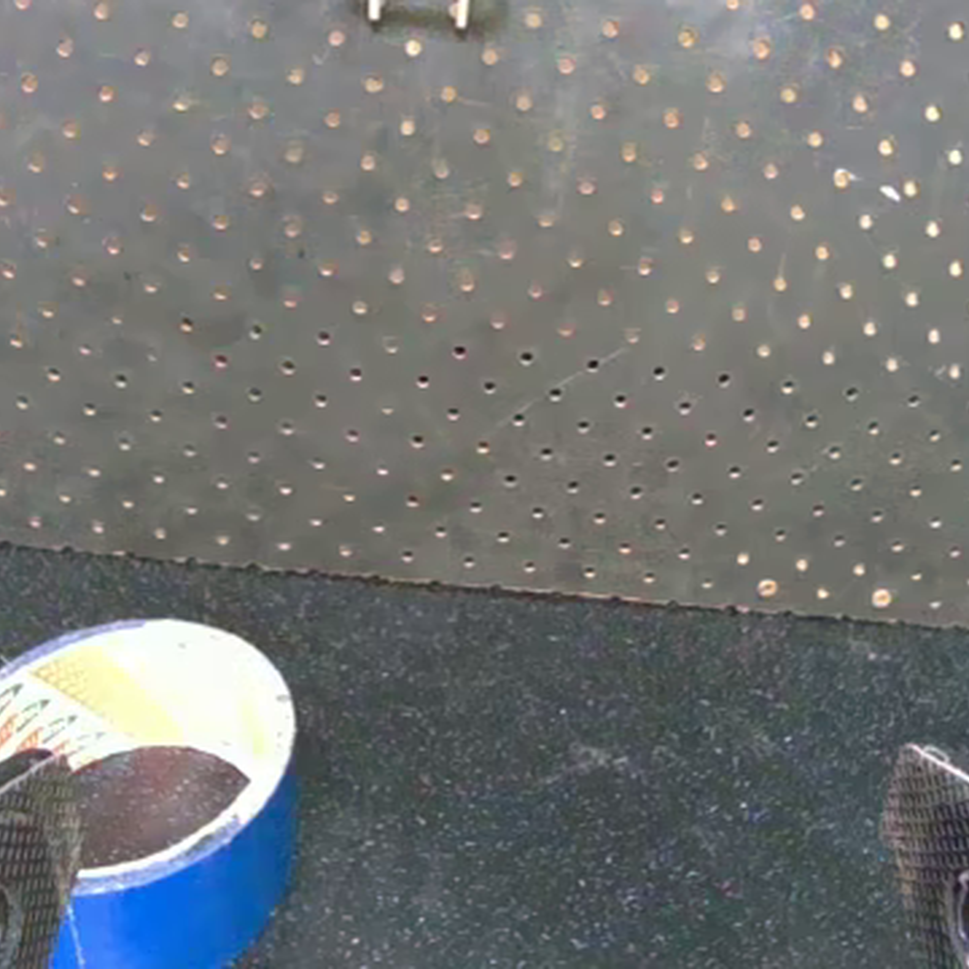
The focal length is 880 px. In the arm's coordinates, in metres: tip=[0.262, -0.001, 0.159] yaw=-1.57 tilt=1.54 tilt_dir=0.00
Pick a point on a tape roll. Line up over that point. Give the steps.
Tape roll: at (152, 698)
Going straight down, the gripper lands: below the image
Offset right in the image: about -0.094 m
Offset up in the image: about 0.135 m
Image right, in the arm's axes = (cos(yaw), sin(yaw)) = (cos(-1.57), sin(-1.57)) = (0.001, -1.000)
Image up, in the arm's axes = (-sin(yaw), cos(yaw)) = (1.000, 0.001)
Move = offset right * image right + offset up * image up = -0.094 * (0.001, -1.000) + 0.135 * (1.000, 0.001) = (0.135, 0.094) m
New position = tip + move = (0.262, -0.001) + (0.135, 0.094) = (0.397, 0.093) m
Distance to move = sqrt(0.135^2 + 0.094^2) = 0.165 m
Already lined up (within 0.02 m)? 0.165 >= 0.02, so no
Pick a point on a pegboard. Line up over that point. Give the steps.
Pegboard: at (808, 308)
Going straight down, the gripper lands: below the image
Offset right in the image: about 0.118 m
Offset up in the image: about 0.251 m
Image right, in the arm's axes = (cos(yaw), sin(yaw)) = (cos(-1.57), sin(-1.57)) = (0.001, -1.000)
Image up, in the arm's axes = (-sin(yaw), cos(yaw)) = (1.000, 0.001)
Move = offset right * image right + offset up * image up = 0.118 * (0.001, -1.000) + 0.251 * (1.000, 0.001) = (0.251, -0.118) m
New position = tip + move = (0.262, -0.001) + (0.251, -0.118) = (0.513, -0.119) m
Distance to move = sqrt(0.251^2 + (-0.118)^2) = 0.277 m
Already lined up (within 0.02 m)? 0.277 >= 0.02, so no
